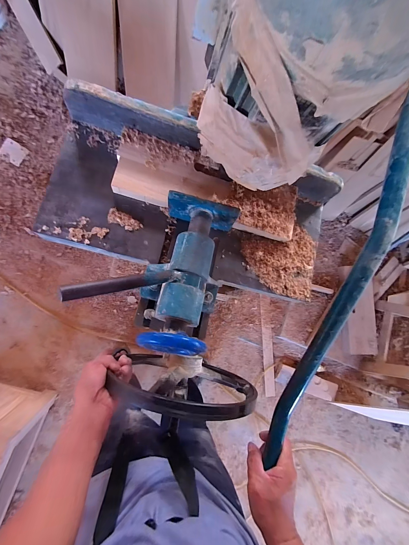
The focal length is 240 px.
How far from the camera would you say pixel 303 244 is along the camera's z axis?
19.58 inches

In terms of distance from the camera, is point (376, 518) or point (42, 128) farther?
point (376, 518)

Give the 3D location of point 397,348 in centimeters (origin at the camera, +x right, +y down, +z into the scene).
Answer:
(121.7, 48.2, 149.3)

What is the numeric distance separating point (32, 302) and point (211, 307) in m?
1.232

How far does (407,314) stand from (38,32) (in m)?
2.468

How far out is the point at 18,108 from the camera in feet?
4.004

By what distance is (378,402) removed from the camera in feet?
4.993

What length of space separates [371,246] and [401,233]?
1.383 metres

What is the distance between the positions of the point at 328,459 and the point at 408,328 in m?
0.953

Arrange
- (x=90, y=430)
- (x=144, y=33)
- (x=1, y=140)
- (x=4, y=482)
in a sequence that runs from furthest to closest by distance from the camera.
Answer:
1. (x=1, y=140)
2. (x=144, y=33)
3. (x=4, y=482)
4. (x=90, y=430)

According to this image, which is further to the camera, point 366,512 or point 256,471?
point 366,512

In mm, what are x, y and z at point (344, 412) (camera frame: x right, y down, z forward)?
(860, 862, 1456)

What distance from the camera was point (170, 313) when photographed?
309mm

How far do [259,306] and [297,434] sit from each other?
767mm

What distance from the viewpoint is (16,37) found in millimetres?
1229

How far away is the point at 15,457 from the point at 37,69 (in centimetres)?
176.9

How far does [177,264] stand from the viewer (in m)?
0.338

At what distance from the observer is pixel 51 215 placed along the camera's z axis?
405 millimetres

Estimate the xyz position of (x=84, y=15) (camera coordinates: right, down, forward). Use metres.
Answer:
(-0.434, -0.935, 0.859)

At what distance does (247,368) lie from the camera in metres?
1.361

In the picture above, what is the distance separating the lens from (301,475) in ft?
4.484

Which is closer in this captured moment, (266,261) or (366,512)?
(266,261)

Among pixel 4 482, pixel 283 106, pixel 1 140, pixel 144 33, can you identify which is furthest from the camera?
pixel 1 140
